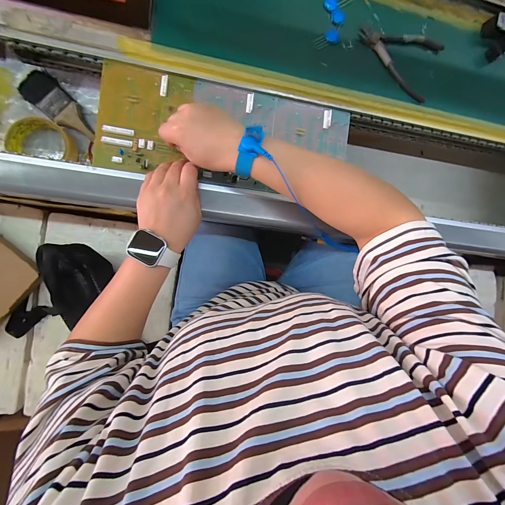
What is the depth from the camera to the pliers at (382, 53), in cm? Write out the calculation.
Edge pixels: (363, 27), (436, 53)
Real size across the line of sight ≈ 12.5 cm
Size in pixels = √((436 - 363)² + (53 - 27)²) = 77 px
Focal length ≈ 250 px
Depth = focal length · real size / size in pixels = 250 · 12.5 / 77 = 40.6 cm
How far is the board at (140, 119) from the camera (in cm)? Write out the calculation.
Edge pixels: (149, 68), (133, 172)
Real size across the line of sight ≈ 14.8 cm
Size in pixels = √((149 - 133)² + (172 - 68)²) = 105 px
Depth = focal length · real size / size in pixels = 250 · 14.8 / 105 = 35.2 cm
